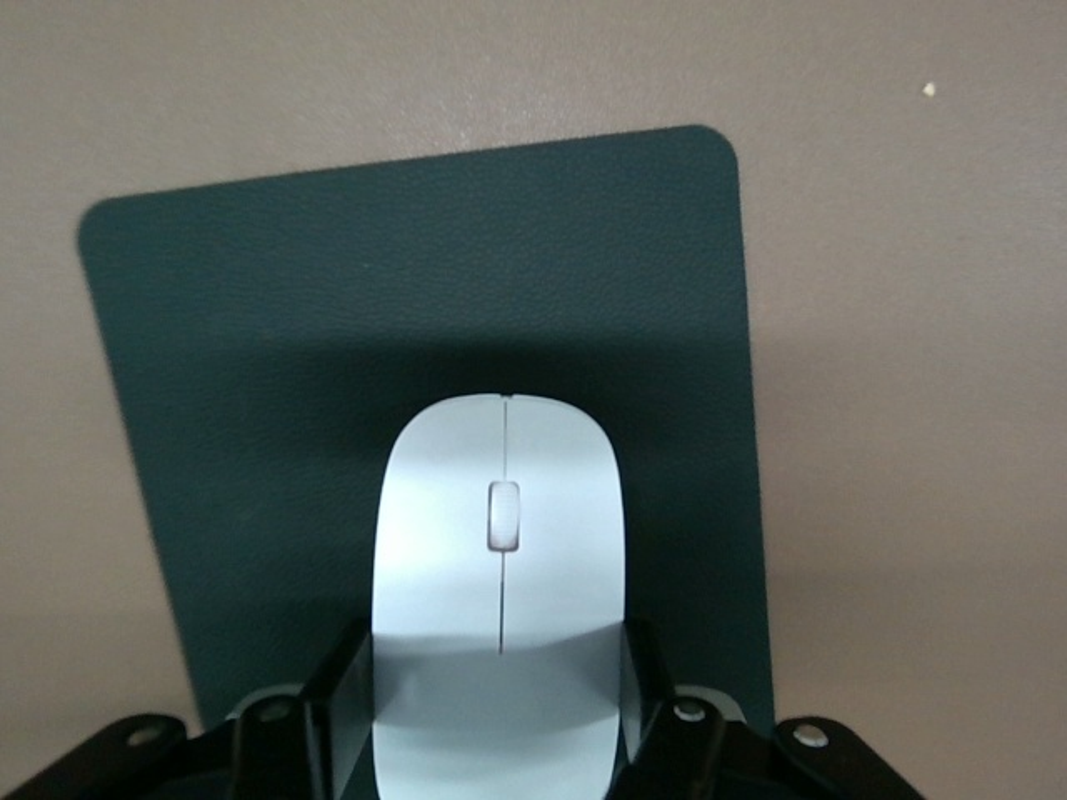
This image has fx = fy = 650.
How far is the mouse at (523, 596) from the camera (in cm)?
14.4
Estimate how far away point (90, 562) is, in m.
0.170
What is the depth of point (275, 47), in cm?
15.1
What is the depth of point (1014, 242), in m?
0.170
